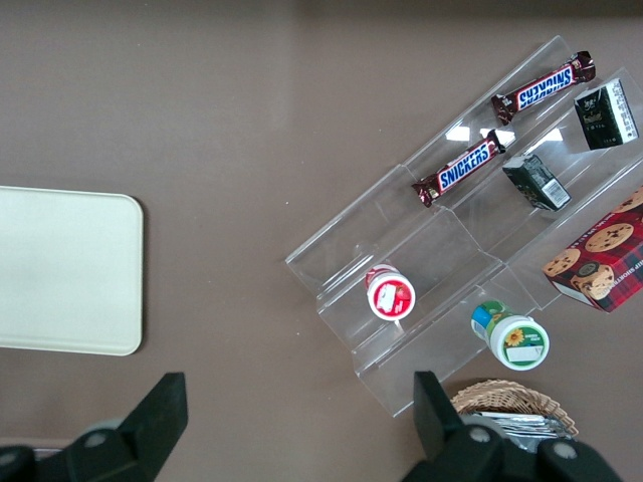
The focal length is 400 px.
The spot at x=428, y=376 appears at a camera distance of 130 mm.
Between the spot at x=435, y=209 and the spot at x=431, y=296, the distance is 132 mm.
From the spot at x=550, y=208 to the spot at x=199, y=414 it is 608 mm.
